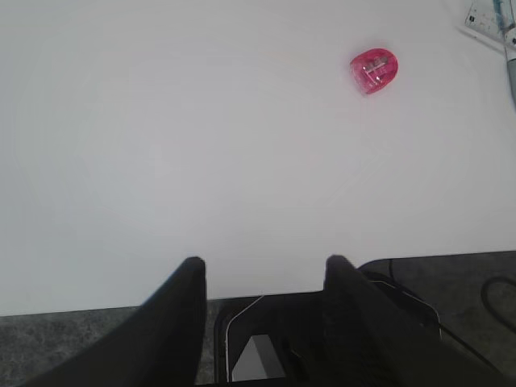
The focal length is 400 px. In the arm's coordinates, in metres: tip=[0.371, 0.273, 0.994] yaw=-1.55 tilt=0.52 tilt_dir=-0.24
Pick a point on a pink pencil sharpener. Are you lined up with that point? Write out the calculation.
Pink pencil sharpener: at (375, 68)
Spot straight below the gripper: (224, 251)
Error right in the picture ≈ 0.136 m
Error up in the picture ≈ 0.168 m
Picture right, in the arm's axes = (cos(yaw), sin(yaw)) = (cos(-1.55), sin(-1.55)) = (0.021, -1.000)
Picture up, in the arm's axes = (-sin(yaw), cos(yaw)) = (1.000, 0.021)
Move = error right * picture right + error up * picture up = 0.136 * (0.021, -1.000) + 0.168 * (1.000, 0.021) = (0.171, -0.132) m
Target = tip + move = (0.371, 0.273) + (0.171, -0.132) = (0.542, 0.141) m
Distance to move = sqrt(0.171^2 + (-0.132)^2) = 0.216 m
Lined up (within 0.02 m)? 0.216 >= 0.02, so no
